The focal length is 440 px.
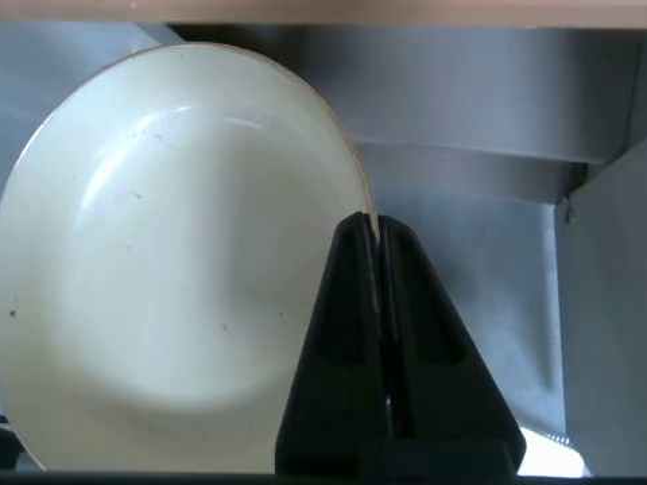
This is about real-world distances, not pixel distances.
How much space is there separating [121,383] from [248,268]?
65mm

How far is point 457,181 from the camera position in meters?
0.798

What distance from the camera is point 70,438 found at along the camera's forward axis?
0.158 metres

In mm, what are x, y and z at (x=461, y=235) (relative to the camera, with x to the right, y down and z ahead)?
(289, -16, 917)

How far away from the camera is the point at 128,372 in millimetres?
173

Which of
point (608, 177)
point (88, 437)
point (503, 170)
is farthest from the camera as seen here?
point (503, 170)

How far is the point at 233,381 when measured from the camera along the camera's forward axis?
166mm

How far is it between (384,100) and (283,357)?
0.459 m

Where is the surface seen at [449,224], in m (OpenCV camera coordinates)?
(0.266, -0.039, 0.927)

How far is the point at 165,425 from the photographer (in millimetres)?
164

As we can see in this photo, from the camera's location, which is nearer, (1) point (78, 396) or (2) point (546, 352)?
(1) point (78, 396)

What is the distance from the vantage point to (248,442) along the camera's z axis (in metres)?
0.155

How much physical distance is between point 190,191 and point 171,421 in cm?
8.7

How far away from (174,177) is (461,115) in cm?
42.9

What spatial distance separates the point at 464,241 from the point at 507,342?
221mm

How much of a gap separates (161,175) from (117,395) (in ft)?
0.281

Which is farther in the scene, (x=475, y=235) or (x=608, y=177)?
(x=475, y=235)

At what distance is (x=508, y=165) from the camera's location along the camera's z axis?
768 mm

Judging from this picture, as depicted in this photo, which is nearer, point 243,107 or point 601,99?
point 243,107

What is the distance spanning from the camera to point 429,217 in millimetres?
941

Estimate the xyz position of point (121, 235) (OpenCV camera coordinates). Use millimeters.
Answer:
(-81, -3, 181)

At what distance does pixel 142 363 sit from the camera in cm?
17.4

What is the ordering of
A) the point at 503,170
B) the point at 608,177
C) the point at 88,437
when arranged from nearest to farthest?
the point at 88,437
the point at 608,177
the point at 503,170
